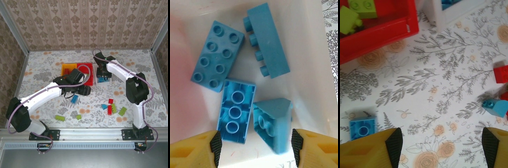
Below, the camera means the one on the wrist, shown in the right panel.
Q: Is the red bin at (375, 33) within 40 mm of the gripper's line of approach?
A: No
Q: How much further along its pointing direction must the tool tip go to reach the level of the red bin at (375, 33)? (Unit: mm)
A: Ignoring sideways offset, the red bin at (375, 33) is ahead of the fingertips along the approach axis by 110 mm.
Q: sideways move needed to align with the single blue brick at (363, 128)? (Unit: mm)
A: The arm's lateral step to align the jaws with the single blue brick at (363, 128) is 106 mm left.
